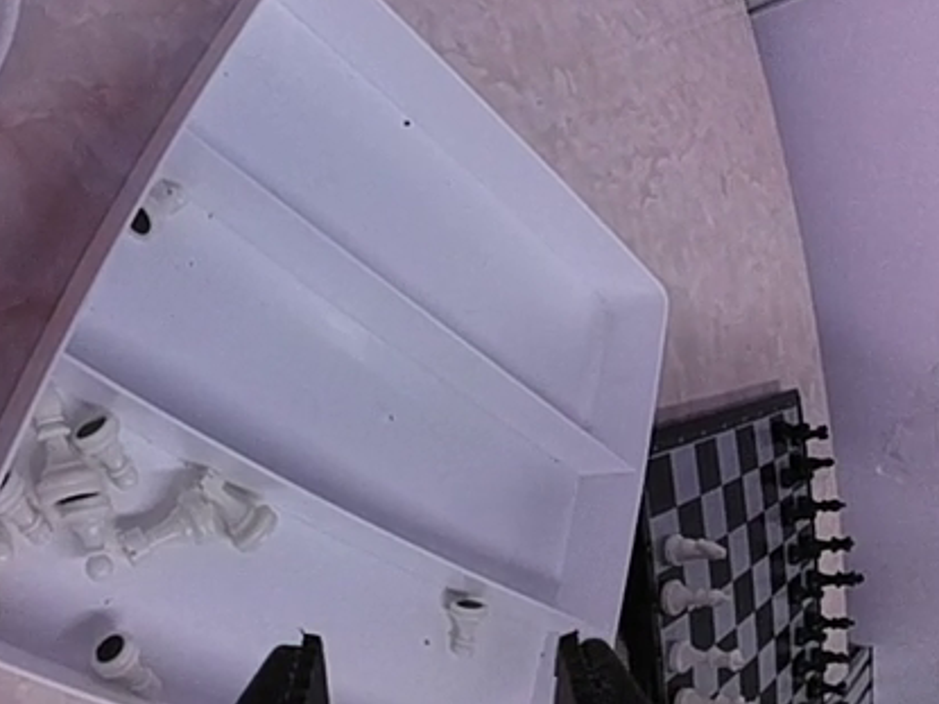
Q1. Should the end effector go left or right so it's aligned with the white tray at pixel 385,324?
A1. Left.

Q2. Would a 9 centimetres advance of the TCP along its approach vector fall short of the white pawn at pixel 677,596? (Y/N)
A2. Y.

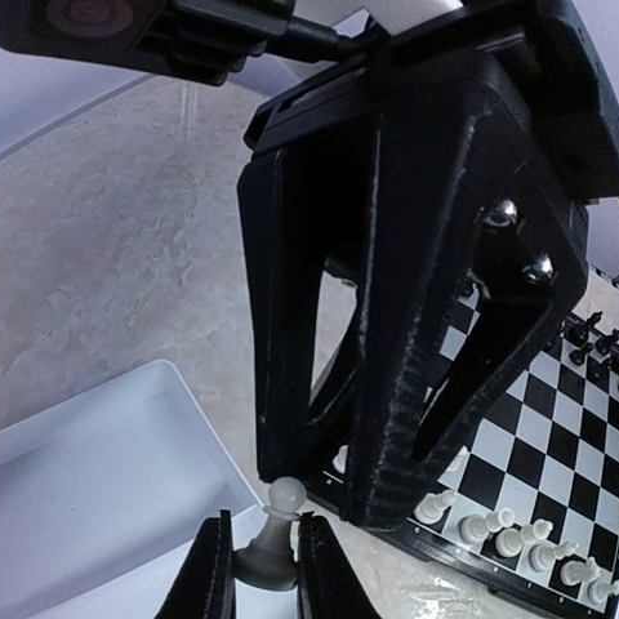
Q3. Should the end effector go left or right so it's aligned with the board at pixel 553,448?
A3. Right.

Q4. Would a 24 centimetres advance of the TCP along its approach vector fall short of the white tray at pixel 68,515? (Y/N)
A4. N.

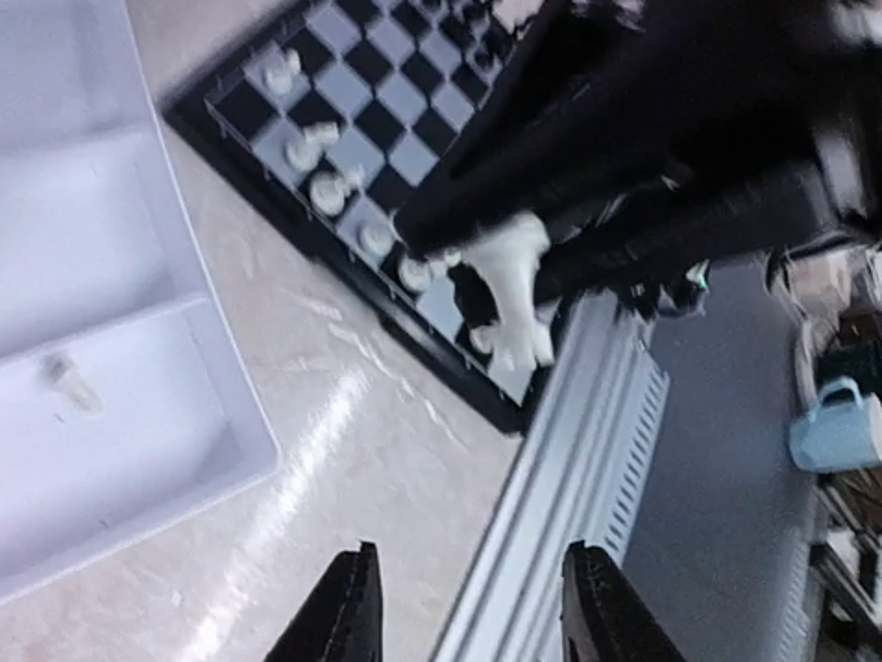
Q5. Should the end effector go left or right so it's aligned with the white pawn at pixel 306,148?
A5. Left.

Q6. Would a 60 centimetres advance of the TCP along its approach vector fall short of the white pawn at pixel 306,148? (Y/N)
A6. N.

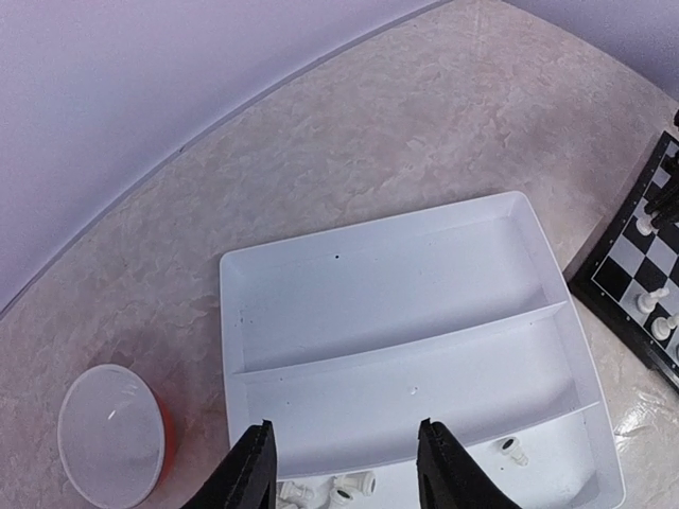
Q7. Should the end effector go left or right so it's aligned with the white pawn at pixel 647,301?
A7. Right.

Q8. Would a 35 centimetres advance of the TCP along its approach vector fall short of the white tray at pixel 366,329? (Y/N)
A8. N.

